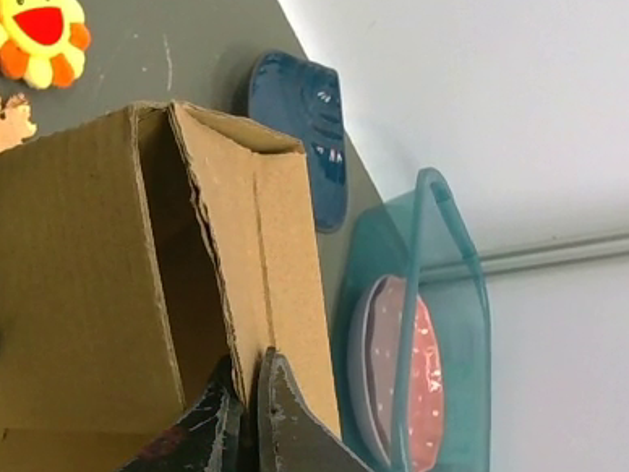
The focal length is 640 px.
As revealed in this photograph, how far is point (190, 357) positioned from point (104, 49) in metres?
0.292

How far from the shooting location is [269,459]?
8.4 cm

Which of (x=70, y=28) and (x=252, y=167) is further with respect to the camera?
(x=70, y=28)

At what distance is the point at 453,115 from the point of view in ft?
2.281

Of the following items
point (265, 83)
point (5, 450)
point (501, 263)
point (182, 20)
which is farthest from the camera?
point (501, 263)

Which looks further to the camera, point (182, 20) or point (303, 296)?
point (182, 20)

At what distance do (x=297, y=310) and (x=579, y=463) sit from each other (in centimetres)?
58.0

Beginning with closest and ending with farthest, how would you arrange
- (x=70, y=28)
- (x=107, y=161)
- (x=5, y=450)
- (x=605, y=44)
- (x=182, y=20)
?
(x=107, y=161) → (x=5, y=450) → (x=70, y=28) → (x=182, y=20) → (x=605, y=44)

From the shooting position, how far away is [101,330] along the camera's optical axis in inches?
4.69

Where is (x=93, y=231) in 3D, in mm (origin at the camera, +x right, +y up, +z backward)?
(-42, 1, -119)

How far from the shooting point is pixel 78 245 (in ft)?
0.395

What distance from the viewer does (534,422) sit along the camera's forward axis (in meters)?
0.677

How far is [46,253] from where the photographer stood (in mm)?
124

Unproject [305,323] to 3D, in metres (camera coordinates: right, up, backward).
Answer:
(-0.002, -0.022, -0.157)

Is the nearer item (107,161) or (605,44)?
(107,161)

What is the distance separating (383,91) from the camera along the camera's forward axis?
68.7 centimetres

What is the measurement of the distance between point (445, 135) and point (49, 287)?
24.94 inches

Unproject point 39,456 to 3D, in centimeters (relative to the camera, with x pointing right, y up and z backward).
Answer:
(-6.2, -5.0, -13.6)

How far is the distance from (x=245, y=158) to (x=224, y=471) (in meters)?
0.087

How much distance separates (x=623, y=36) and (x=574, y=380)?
1.130ft

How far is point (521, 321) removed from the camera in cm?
77.4

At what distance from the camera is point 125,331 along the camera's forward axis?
11.7cm

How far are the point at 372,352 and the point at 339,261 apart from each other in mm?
104
